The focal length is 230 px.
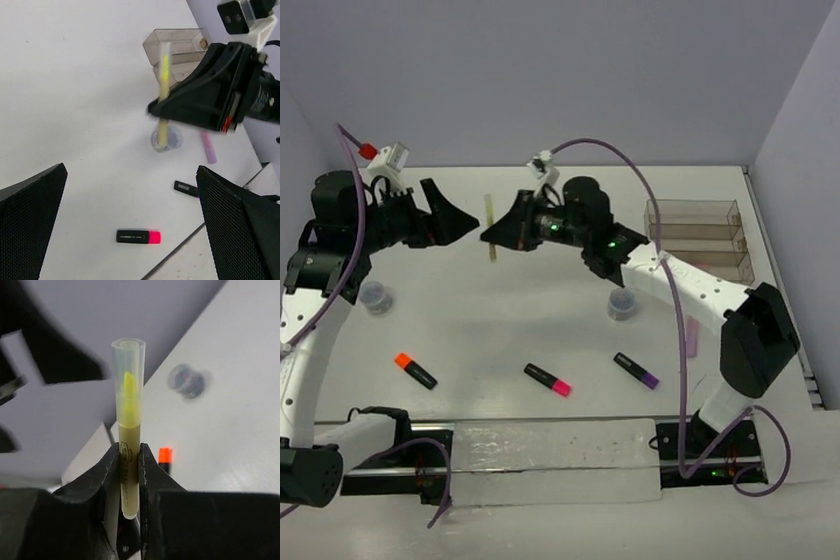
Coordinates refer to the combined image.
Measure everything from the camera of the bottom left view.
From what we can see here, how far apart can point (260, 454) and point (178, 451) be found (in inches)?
6.39

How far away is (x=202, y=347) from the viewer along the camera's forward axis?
529 millimetres

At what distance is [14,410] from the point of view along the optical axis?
2.004 feet

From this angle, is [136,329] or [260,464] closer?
[260,464]

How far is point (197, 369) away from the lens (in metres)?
0.519

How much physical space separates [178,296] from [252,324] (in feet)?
0.715

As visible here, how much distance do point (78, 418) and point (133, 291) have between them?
383 mm

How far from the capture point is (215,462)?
0.412 m

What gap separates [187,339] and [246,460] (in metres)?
0.337

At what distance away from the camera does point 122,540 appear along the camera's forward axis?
3.78 inches

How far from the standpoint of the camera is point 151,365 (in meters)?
0.675

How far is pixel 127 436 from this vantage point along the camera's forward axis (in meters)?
0.120

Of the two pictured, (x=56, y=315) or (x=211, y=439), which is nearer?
(x=211, y=439)

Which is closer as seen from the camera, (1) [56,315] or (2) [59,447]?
(1) [56,315]

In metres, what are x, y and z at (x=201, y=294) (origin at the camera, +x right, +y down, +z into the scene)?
(0.159, -0.324, 0.594)

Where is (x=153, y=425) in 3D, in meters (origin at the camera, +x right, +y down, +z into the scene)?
(0.032, 0.014, 0.565)

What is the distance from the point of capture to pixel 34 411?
63.9 centimetres
